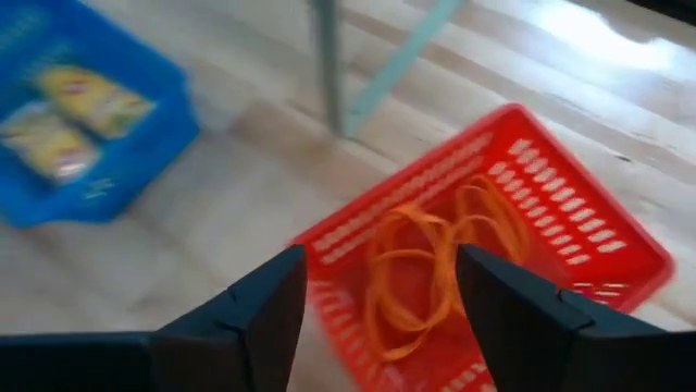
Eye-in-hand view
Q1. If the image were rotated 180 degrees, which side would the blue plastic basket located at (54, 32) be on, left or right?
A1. right

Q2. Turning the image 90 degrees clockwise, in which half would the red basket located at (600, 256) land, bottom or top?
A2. bottom

